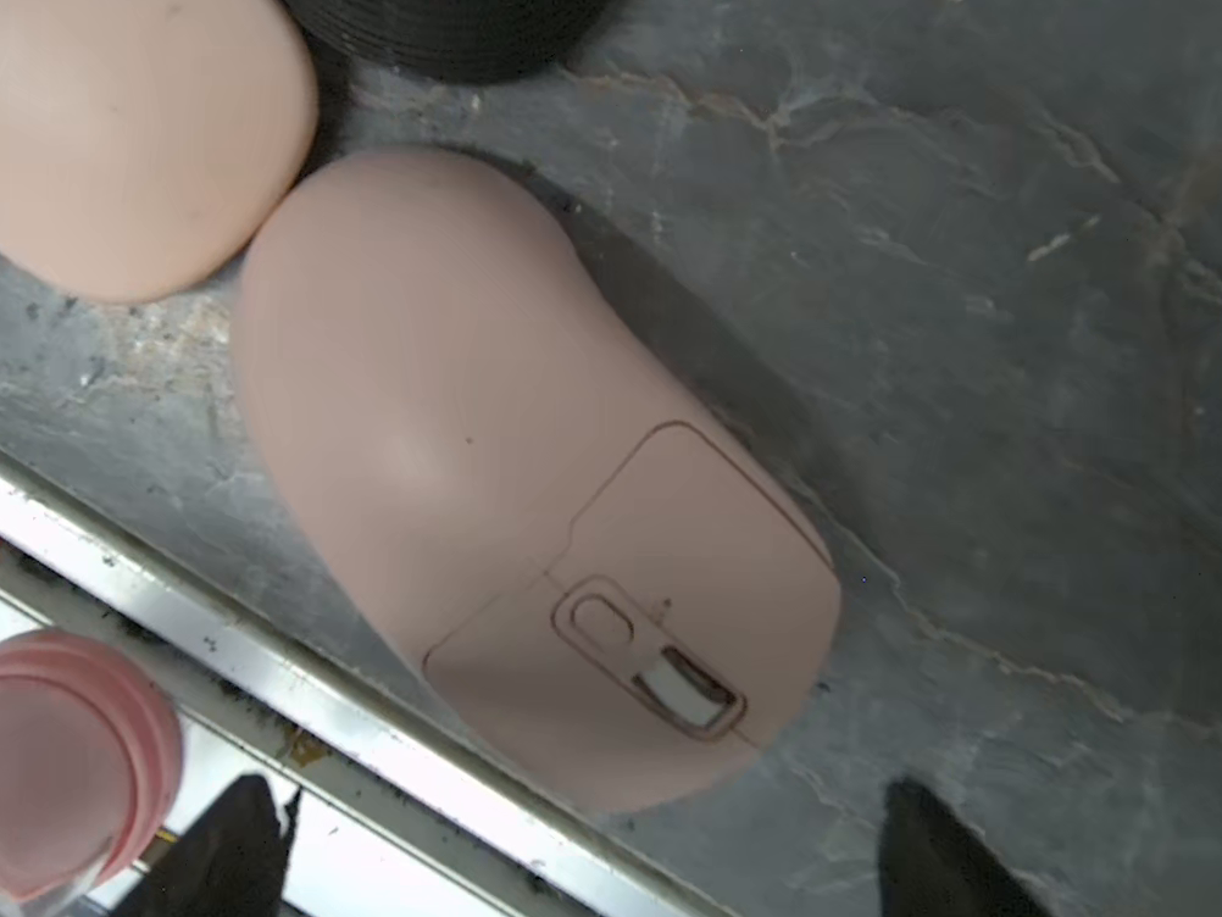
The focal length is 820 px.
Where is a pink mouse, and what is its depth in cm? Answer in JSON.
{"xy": [540, 518], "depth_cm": 11.1}
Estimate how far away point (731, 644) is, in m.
0.121
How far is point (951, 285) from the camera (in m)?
0.142
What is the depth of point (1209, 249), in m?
0.142
